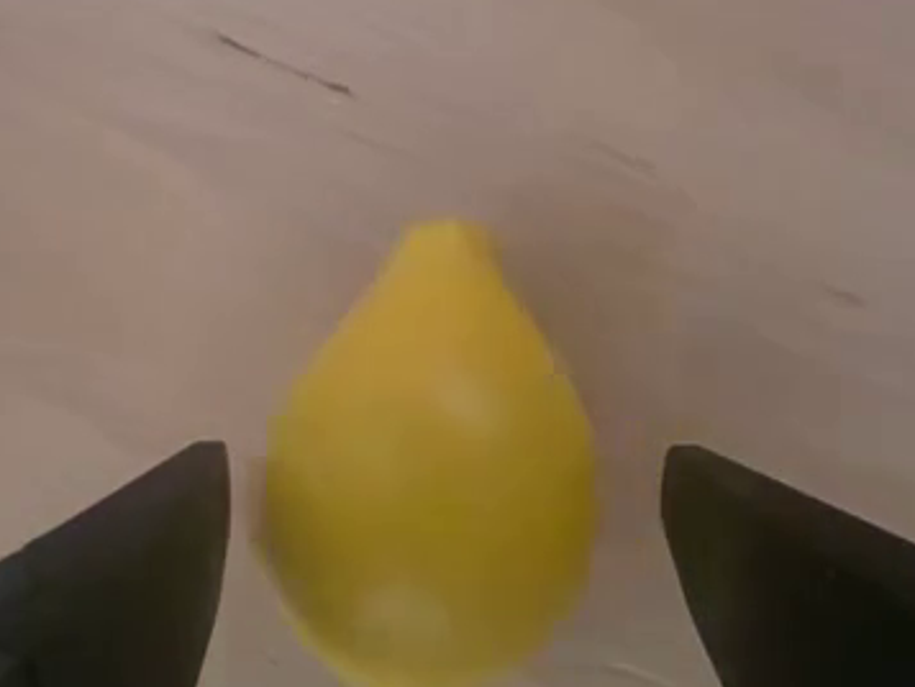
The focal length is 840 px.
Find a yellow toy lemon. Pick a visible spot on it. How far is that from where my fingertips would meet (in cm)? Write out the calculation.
Where the fingertips would meet: pixel (468, 478), depth: about 10.9 cm
Yellow toy lemon: pixel (426, 537), depth: about 9.0 cm
Forward = object depth - fingertip depth = 9.0 - 10.9 = -1.9 cm
Right of the fingertips: about -0.6 cm
Down from the fingertips: about 0.3 cm
Distance = sqrt(forward^2 + right^2 + down^2) = sqrt((-1.9)^2 + (-0.6)^2 + 0.3^2) = 2.0 cm
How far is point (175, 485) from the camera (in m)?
0.085
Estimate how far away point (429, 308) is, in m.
0.096
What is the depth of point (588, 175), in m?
0.122
